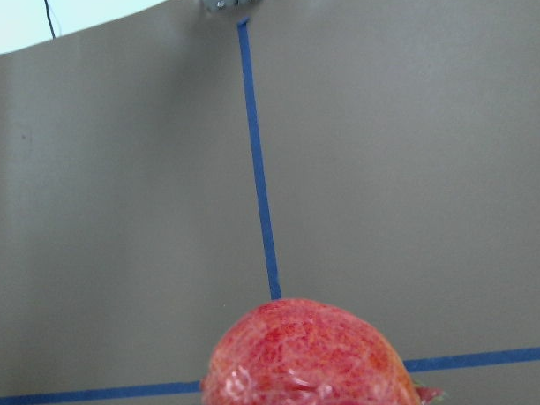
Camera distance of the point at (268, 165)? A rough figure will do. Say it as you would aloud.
Four hundred millimetres.

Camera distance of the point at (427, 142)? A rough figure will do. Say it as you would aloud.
Three hundred sixty-six millimetres.

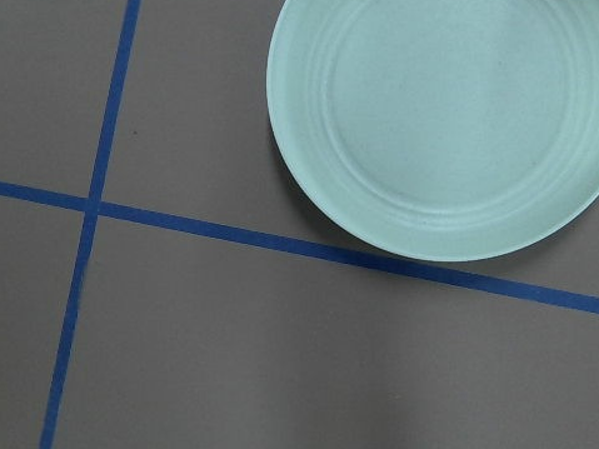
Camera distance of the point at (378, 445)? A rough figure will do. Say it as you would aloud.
Three hundred eighty millimetres.

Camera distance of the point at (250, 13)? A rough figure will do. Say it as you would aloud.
Four hundred twelve millimetres.

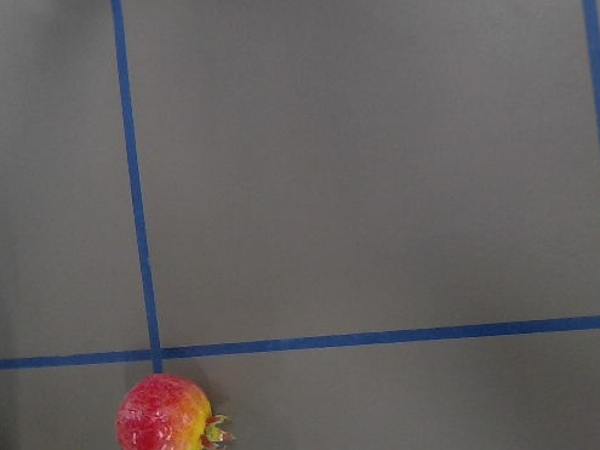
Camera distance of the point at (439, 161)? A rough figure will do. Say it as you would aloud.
Four hundred fifty millimetres.

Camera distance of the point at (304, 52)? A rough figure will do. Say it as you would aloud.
Four hundred eighty millimetres.

